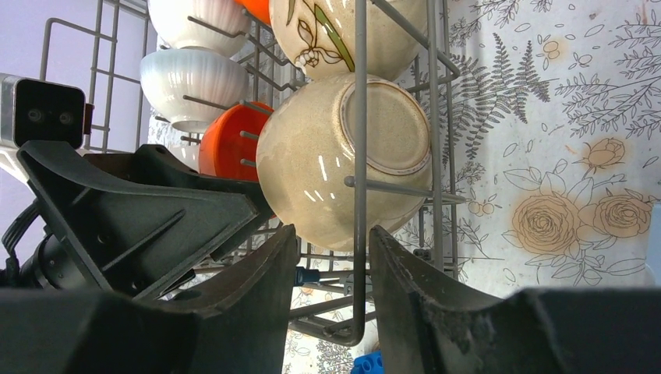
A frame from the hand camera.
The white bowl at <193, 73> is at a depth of 345 mm.
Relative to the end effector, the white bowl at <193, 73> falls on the left.
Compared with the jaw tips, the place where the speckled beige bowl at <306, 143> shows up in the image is higher.
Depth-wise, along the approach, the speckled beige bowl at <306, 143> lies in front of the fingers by 54 mm.
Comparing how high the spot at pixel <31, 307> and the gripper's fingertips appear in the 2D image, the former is lower.
